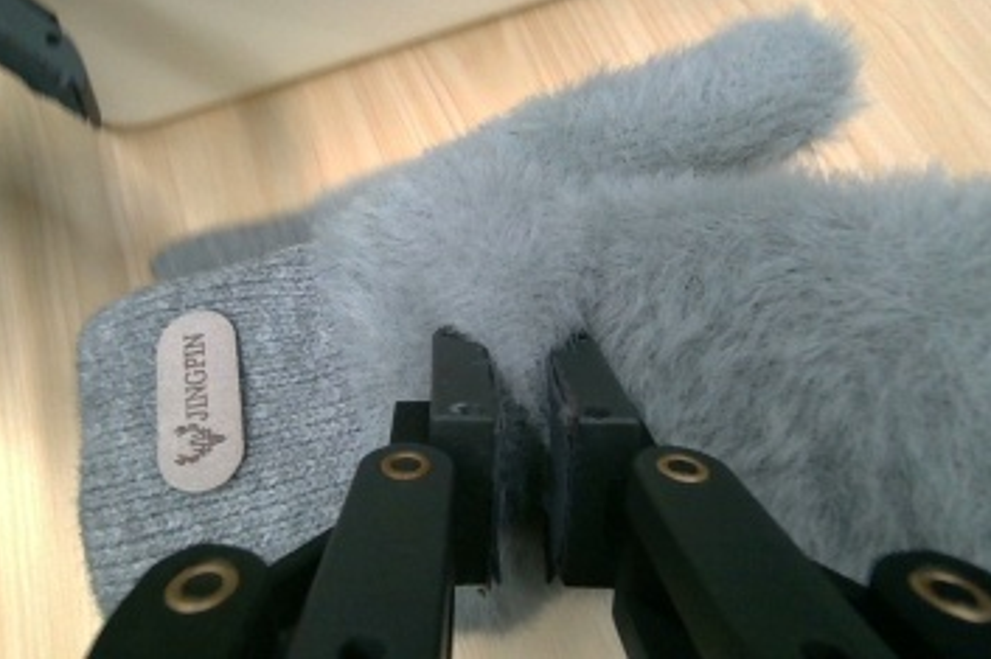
Vertical direction of the tan label from the grey fuzzy glove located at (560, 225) in the frame: down
direction to move the grey fuzzy glove to reach the tan label, left or right: left
